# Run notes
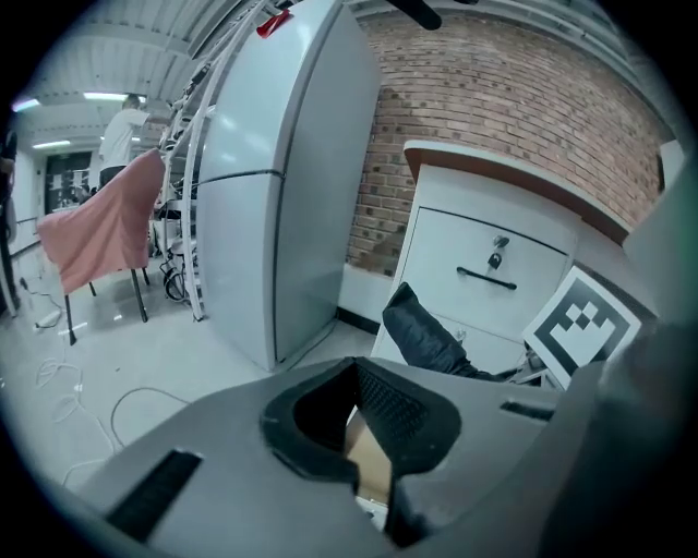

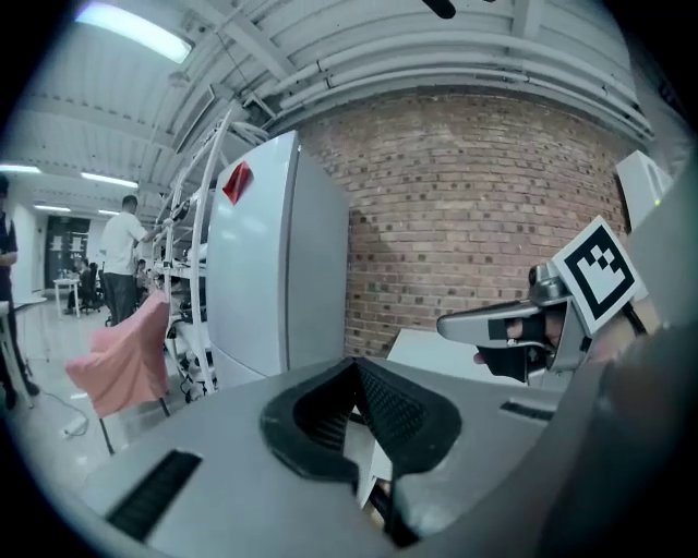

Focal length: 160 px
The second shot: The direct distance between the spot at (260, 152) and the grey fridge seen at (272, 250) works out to 0.407 meters.
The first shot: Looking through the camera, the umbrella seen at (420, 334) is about 0.191 meters away.
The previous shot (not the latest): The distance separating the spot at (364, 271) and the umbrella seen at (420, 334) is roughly 0.736 meters.
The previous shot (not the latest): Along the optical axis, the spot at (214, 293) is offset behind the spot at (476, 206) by 0.353 meters.
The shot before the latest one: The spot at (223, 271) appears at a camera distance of 0.495 meters.
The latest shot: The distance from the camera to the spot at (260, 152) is 0.481 meters.
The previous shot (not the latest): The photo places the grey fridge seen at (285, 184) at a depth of 0.368 meters.
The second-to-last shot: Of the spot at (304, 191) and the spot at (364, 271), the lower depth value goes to the spot at (304, 191).
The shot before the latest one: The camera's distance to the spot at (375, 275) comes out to 0.897 meters.
